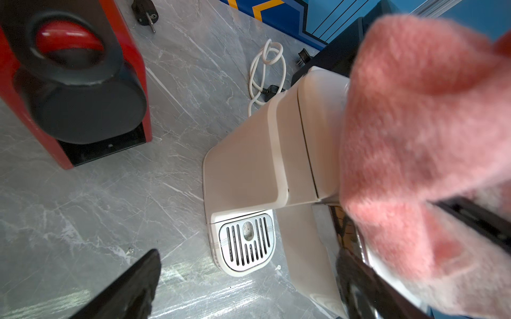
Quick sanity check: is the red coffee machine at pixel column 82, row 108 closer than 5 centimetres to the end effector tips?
No.

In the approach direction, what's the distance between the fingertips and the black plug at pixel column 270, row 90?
Around 373 millimetres.

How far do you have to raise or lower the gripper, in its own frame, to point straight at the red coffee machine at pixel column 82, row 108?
Up: 64 millimetres.

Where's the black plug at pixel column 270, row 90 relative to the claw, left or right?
Right.

